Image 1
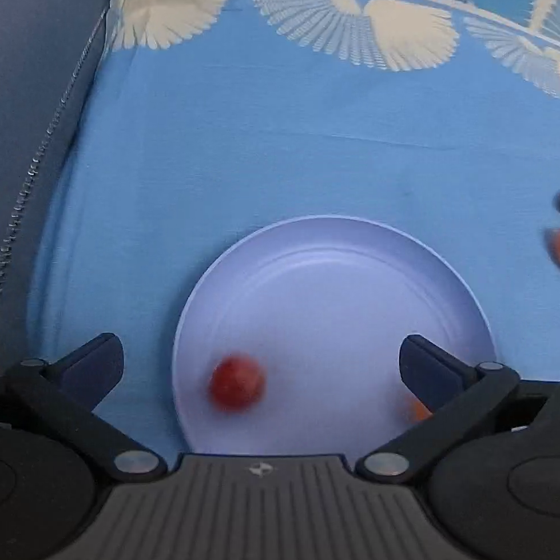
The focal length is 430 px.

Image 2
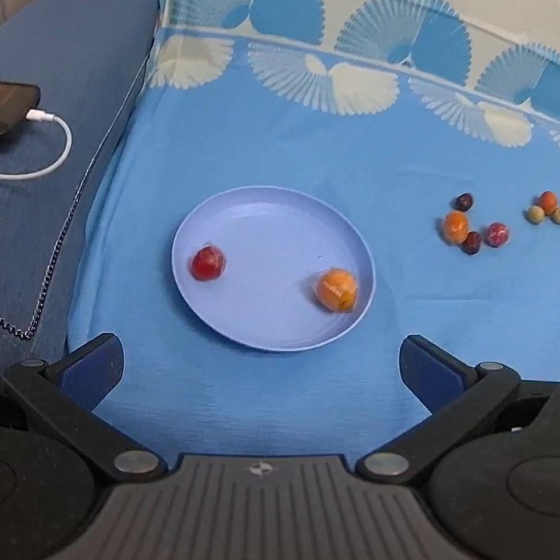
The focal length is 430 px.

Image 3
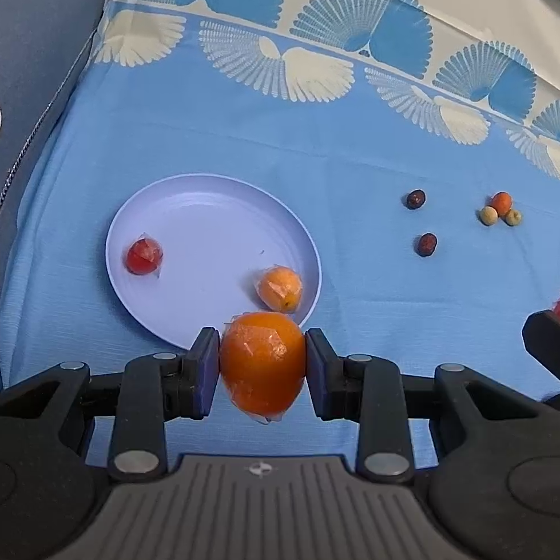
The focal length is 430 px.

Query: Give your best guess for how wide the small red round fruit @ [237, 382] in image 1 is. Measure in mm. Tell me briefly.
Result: That'd be about 31 millimetres.
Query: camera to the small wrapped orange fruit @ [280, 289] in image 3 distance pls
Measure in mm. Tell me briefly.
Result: Around 369 millimetres.
